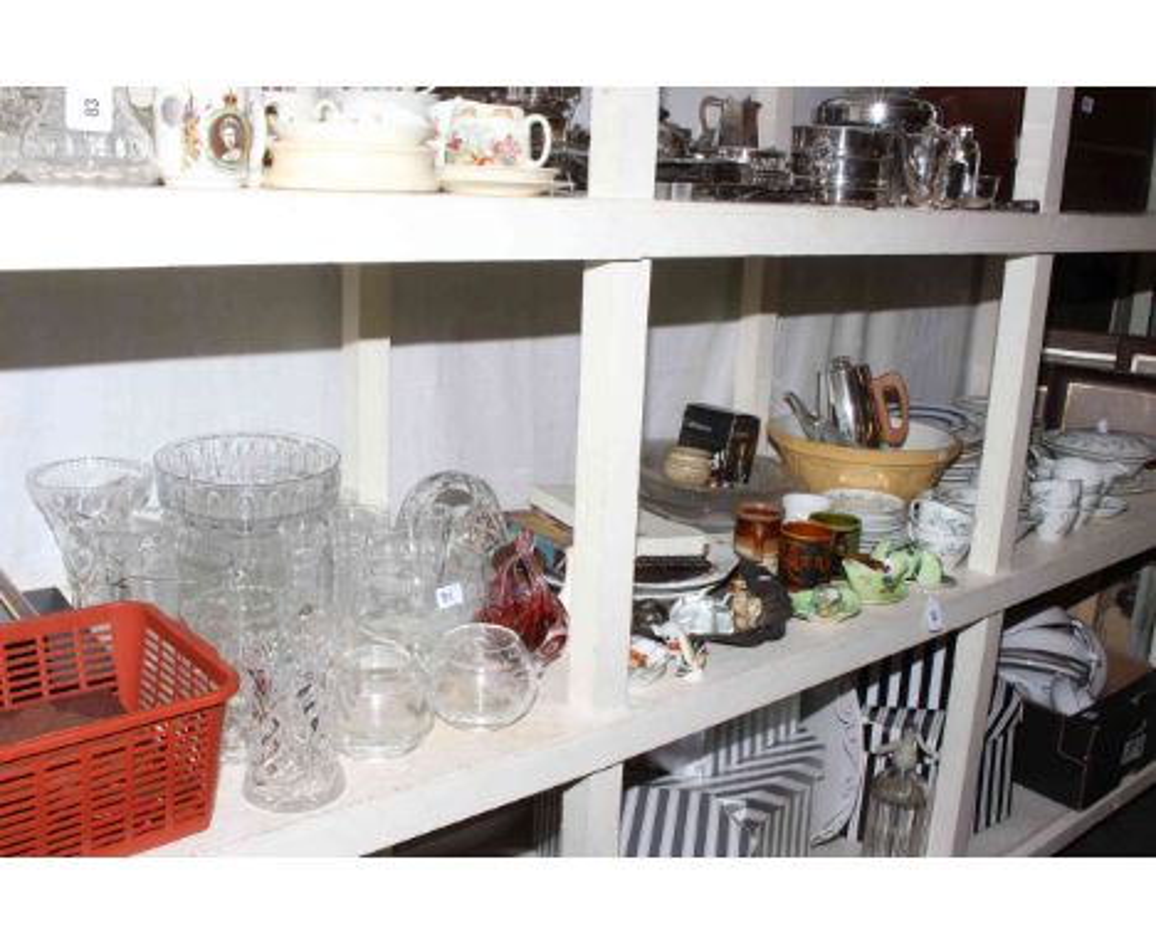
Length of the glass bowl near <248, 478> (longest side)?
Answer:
About 0.23m.
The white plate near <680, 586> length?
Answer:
About 0.25m.
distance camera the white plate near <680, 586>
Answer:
About 2.32m.
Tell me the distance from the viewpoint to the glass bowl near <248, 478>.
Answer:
About 2.39m.
